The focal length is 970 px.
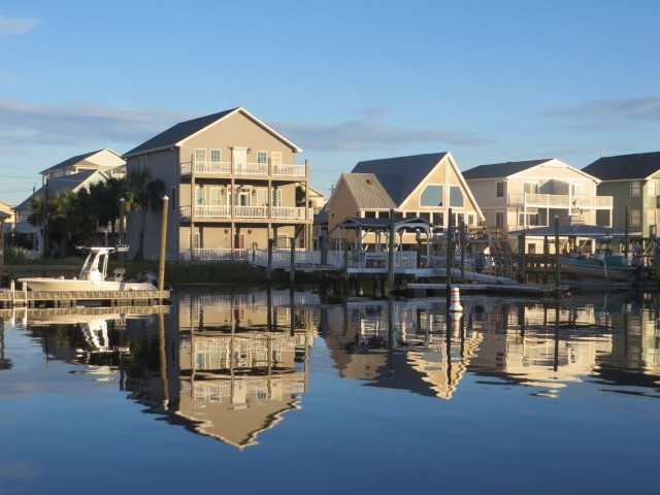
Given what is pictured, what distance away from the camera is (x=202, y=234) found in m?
70.3

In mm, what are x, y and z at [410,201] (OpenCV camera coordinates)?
(6631, -3759, 79312)

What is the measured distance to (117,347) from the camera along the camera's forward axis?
86.0 feet

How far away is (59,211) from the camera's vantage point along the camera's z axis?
255ft

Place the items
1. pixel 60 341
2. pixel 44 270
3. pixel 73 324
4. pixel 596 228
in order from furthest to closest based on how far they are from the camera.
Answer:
1. pixel 596 228
2. pixel 44 270
3. pixel 73 324
4. pixel 60 341

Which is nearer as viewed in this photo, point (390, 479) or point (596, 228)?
point (390, 479)

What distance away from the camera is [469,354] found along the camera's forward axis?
25266 millimetres

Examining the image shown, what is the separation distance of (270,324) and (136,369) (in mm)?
12550

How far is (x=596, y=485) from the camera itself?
12336 millimetres

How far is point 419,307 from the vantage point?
42.5 metres

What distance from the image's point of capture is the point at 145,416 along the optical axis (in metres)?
16.3

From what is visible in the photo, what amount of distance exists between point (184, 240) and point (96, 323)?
3634cm

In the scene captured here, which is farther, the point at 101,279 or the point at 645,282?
the point at 645,282

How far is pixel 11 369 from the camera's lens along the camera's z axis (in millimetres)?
21922

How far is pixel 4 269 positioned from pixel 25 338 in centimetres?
3173

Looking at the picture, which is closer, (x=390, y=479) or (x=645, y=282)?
(x=390, y=479)

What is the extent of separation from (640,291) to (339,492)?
175 ft

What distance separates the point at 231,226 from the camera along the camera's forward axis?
6912 cm

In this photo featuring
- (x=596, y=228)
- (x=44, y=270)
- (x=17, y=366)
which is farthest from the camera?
(x=596, y=228)

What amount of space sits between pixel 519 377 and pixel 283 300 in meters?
27.0

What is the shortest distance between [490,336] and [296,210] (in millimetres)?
42377

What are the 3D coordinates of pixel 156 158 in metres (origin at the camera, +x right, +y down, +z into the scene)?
(-13.28, -6.82, 74.00)

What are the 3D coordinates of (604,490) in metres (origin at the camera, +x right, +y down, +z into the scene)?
(3.43, 3.03, 12.09)
